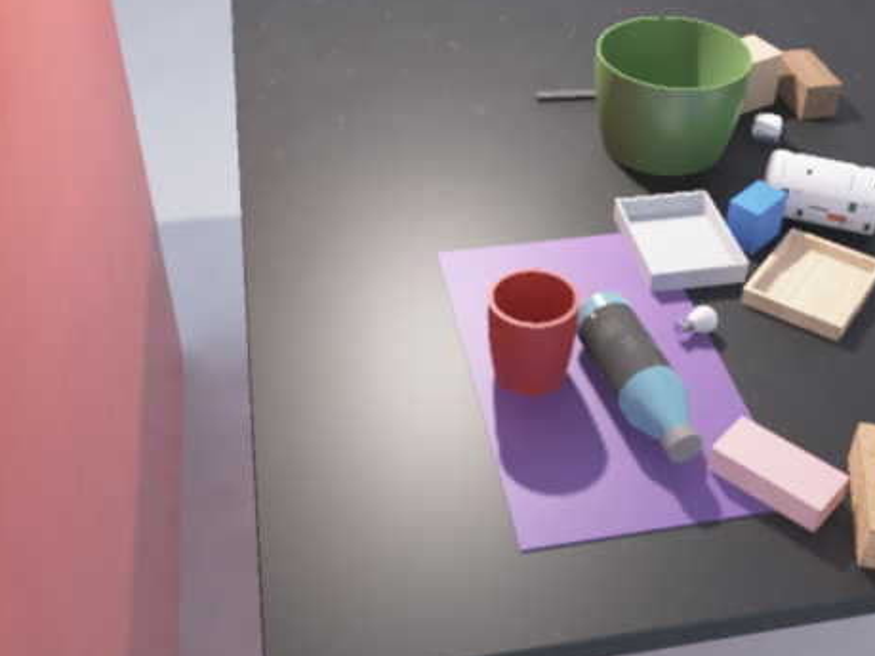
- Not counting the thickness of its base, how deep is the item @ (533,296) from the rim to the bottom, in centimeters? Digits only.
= 7.9
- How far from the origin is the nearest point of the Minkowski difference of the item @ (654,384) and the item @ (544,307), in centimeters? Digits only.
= 1.1
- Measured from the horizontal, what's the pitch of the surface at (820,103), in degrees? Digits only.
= 90
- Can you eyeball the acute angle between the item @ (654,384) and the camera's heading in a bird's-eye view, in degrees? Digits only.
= 17
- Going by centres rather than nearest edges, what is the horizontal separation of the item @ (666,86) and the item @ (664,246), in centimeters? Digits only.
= 20.7
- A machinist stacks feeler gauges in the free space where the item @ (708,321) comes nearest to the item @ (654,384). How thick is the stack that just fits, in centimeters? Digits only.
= 4.1
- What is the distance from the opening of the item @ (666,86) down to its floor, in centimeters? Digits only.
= 11.2
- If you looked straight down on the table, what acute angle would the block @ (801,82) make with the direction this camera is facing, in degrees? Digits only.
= 11
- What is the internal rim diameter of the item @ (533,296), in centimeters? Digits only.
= 7.0
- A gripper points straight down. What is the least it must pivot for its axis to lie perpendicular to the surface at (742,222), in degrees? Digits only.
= 90
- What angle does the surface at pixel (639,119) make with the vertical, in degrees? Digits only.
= 5
